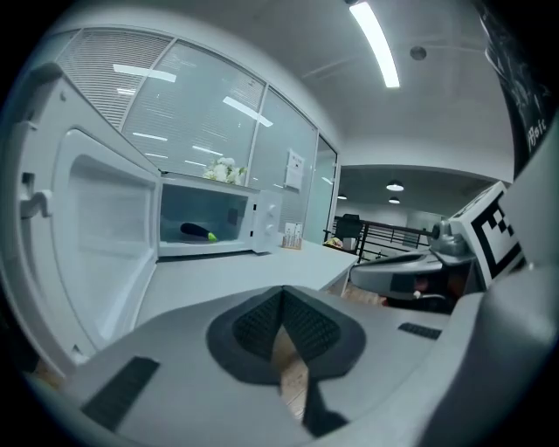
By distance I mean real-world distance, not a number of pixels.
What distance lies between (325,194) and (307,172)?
766 millimetres

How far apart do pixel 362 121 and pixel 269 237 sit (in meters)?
3.511

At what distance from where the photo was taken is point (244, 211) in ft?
1.585

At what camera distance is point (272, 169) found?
1383 millimetres

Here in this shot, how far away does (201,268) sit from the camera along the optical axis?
32.9 centimetres

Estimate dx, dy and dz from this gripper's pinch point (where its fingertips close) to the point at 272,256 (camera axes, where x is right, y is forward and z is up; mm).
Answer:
(-40, 420, -83)

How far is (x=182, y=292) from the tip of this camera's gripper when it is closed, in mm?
248

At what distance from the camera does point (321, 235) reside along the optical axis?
8.387 feet

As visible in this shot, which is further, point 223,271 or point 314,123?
point 314,123

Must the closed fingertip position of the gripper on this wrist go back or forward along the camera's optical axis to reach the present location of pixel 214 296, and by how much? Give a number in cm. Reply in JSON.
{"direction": "forward", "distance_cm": 12.3}

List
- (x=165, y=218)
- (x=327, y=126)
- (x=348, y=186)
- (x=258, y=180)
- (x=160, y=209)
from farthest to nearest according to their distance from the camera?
(x=348, y=186) → (x=327, y=126) → (x=258, y=180) → (x=165, y=218) → (x=160, y=209)

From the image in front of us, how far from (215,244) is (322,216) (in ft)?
7.539

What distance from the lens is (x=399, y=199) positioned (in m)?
3.129

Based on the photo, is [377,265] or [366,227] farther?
[366,227]

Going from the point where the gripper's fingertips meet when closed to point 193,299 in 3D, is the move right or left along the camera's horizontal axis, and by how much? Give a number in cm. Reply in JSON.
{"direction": "left", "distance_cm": 17.5}

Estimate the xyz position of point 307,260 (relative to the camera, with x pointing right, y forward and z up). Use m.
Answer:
(0.113, 0.531, -0.157)

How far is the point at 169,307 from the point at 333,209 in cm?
283.5

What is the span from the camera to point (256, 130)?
114.2 cm

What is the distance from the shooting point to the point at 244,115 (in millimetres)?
1018

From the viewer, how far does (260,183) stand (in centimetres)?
131.0

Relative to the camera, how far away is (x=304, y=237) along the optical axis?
2078 mm

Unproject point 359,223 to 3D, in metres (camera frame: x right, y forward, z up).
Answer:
(1.456, 2.226, 0.001)

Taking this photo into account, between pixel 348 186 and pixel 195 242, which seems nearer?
pixel 195 242

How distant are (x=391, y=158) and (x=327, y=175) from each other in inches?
52.00

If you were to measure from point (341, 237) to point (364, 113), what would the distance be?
2826mm

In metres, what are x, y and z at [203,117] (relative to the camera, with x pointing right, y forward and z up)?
(-0.612, 0.794, 0.846)

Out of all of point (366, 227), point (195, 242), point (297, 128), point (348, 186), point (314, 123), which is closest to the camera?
point (195, 242)
